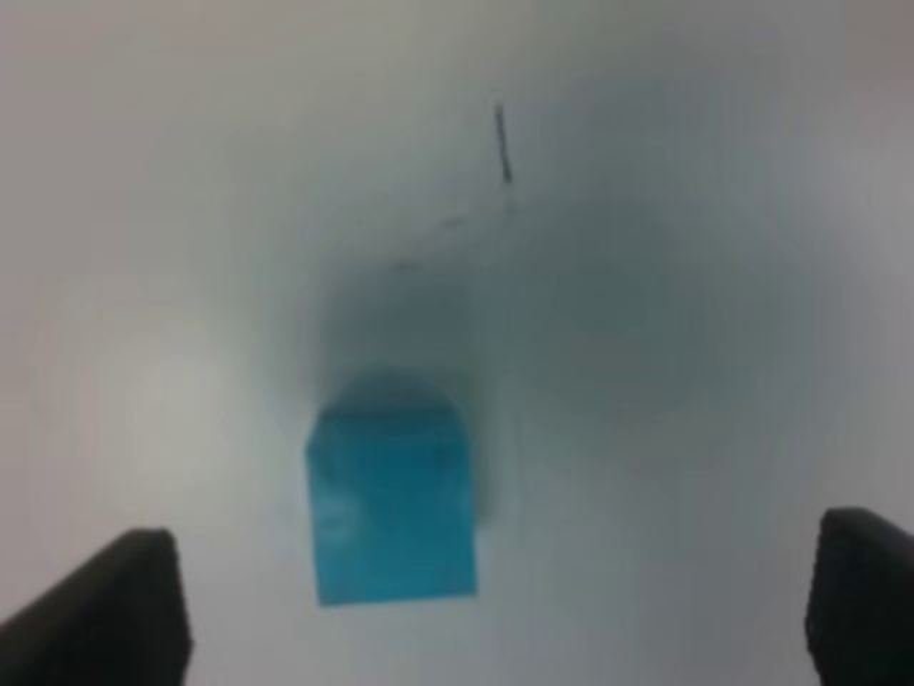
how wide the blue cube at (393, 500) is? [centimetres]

It measures about 3.9 centimetres.

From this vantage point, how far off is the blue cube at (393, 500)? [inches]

I'd estimate 8.4 inches.

